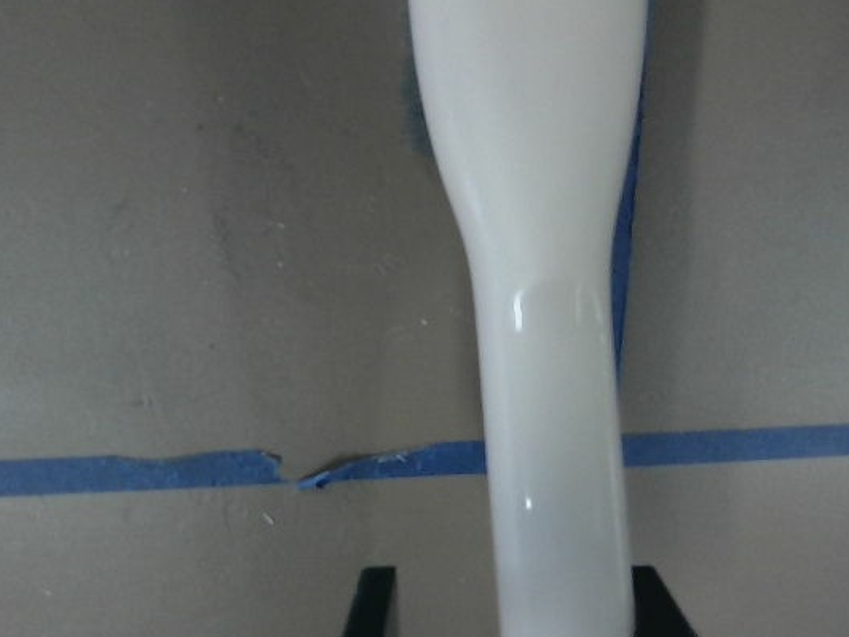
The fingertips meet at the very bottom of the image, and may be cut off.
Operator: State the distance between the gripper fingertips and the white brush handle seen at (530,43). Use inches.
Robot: Distance is 5 inches.
